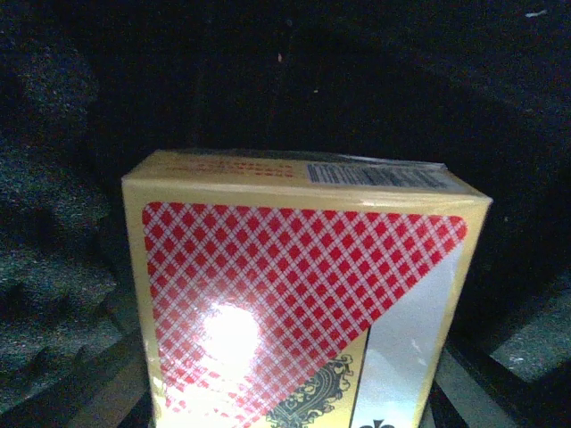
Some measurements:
Of pixel (39,325) and pixel (282,250), the one farther from the camera is pixel (39,325).
Measured from the camera, pixel (512,244) is 82 mm away.
Along the camera's viewing axis, pixel (93,19) is 75 mm out.
